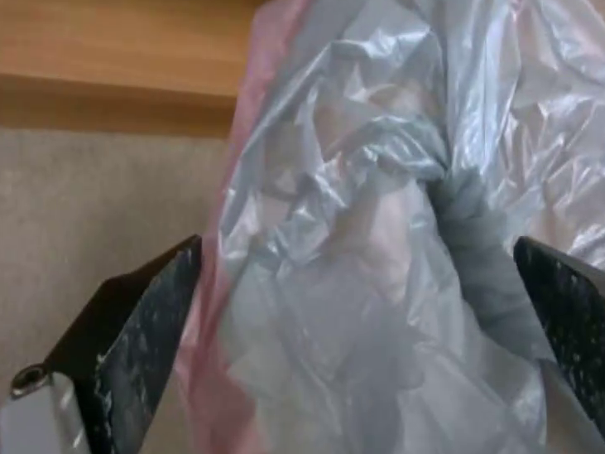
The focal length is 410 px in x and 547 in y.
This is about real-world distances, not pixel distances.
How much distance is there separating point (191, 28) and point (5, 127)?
0.171 meters

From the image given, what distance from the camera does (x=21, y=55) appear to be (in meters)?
0.315

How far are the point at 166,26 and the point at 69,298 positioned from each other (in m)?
0.191

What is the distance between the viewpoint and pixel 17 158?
0.354m

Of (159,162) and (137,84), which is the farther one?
(159,162)

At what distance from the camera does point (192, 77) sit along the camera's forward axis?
0.356 meters

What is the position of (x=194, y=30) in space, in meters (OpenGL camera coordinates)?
(-0.097, 0.133, -0.374)

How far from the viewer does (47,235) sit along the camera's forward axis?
1.117 feet

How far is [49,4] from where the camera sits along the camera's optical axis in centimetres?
33.7

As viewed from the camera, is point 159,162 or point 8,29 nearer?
point 8,29

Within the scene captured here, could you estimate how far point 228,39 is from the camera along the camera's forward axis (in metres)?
0.382

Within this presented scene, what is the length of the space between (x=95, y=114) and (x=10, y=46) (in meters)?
0.069

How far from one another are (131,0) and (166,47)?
0.150ft

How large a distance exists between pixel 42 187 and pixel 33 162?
0.065 feet

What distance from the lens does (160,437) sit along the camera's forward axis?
0.321 m

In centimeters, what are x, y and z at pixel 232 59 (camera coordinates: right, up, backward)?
(-6.4, 11.5, -37.7)

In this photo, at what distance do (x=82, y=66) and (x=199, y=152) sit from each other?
0.114 m

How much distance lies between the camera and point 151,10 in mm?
366

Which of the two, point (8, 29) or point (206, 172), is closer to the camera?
point (8, 29)

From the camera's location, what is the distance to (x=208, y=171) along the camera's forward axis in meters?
0.404

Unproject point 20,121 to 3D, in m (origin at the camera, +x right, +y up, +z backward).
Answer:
(-0.240, 0.067, -0.356)
